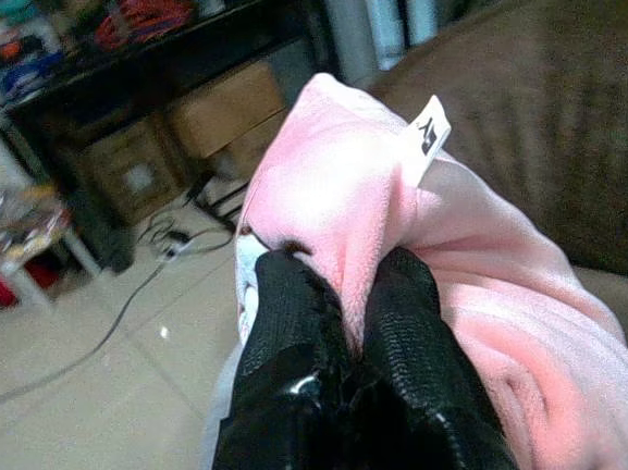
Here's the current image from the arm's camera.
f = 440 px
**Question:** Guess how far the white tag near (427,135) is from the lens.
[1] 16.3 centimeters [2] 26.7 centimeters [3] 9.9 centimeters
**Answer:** 3

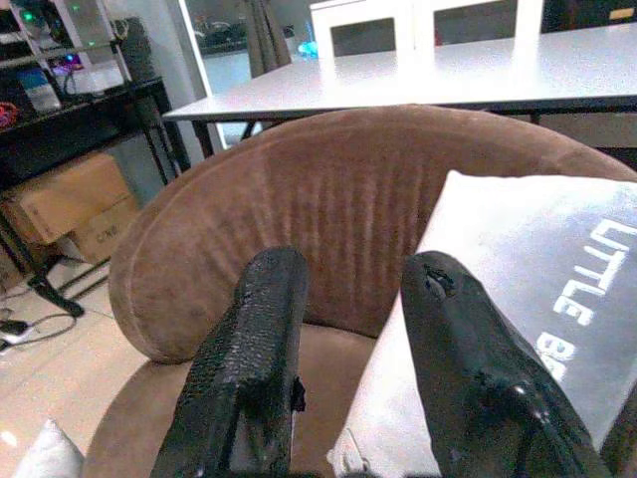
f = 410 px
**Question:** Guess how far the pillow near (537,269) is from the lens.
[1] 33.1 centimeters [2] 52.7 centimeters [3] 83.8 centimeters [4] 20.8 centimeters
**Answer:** 1

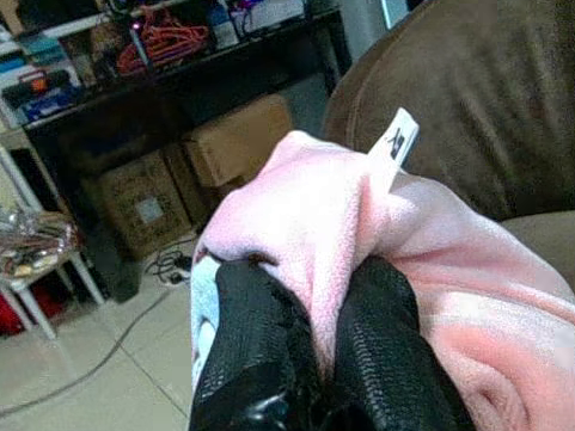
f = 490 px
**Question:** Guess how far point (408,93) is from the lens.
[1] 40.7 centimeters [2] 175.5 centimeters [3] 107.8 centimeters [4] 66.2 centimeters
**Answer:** 4

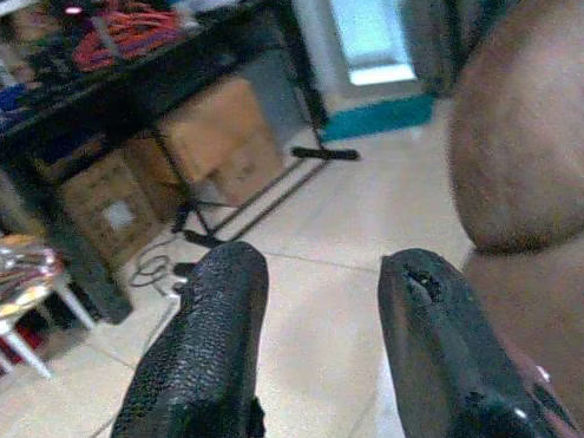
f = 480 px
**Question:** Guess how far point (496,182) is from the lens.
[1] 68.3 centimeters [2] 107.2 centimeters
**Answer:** 1

